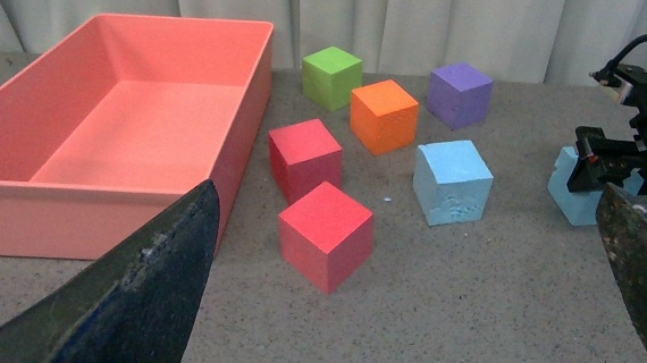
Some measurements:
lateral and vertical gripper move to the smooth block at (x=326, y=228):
Left: 40 millimeters and down: 202 millimeters
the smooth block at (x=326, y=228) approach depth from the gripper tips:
200 millimeters
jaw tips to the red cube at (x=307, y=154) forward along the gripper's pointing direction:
295 millimeters
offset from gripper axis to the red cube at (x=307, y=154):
Left: 65 millimeters and down: 194 millimeters
